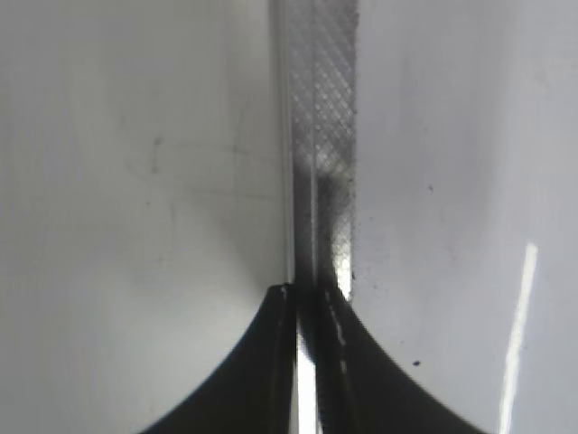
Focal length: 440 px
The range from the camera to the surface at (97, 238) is 111 mm.
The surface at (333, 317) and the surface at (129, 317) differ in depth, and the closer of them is the surface at (333, 317).
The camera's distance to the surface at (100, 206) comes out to 109 mm.
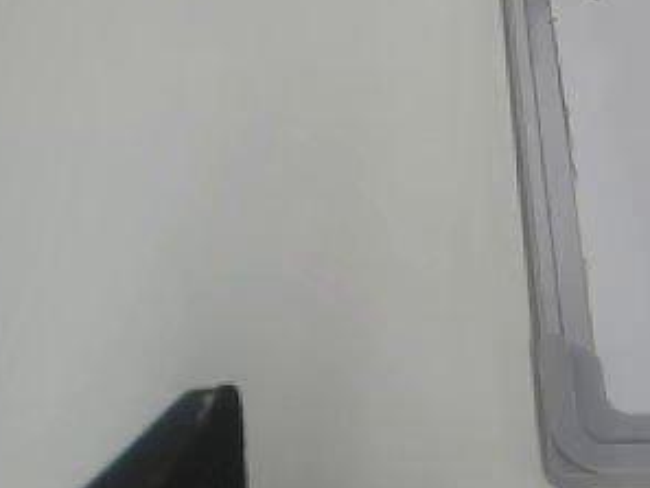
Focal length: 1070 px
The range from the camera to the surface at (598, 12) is 425 mm.
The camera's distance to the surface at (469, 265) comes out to 374 mm.
